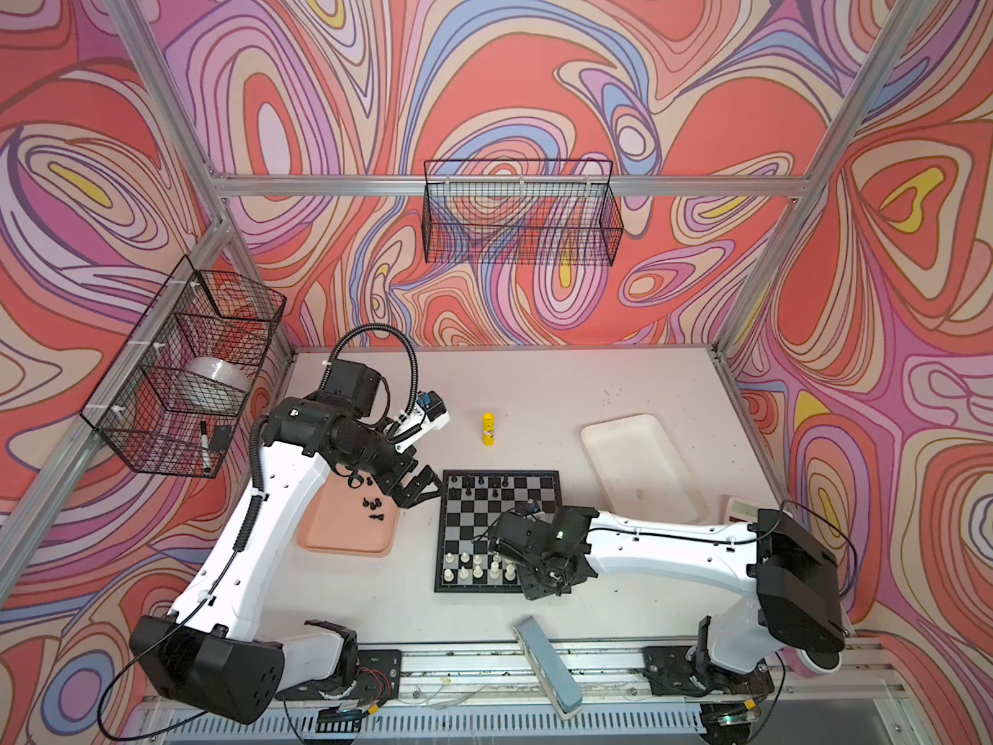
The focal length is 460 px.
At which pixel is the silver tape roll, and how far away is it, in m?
(219, 370), 0.748 m
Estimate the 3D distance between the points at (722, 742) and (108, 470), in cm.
102.6
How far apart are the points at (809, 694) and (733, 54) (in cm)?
107.6
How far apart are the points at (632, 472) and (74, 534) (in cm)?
95.5
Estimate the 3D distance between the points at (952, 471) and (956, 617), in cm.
20.7
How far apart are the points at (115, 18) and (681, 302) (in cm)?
122.7
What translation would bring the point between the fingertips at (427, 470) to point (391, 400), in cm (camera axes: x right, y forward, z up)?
-3.7, -10.1, 11.3
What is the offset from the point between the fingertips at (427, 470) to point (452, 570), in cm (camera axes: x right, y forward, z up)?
3.2, 10.5, -20.1
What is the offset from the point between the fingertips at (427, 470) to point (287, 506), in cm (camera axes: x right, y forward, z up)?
-10.3, -27.7, 1.2
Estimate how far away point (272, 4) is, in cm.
72.3
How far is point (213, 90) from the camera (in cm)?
79.8
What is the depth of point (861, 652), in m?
0.786
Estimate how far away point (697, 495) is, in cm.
93.1
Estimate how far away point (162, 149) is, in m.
0.799
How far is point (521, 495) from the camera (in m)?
0.948
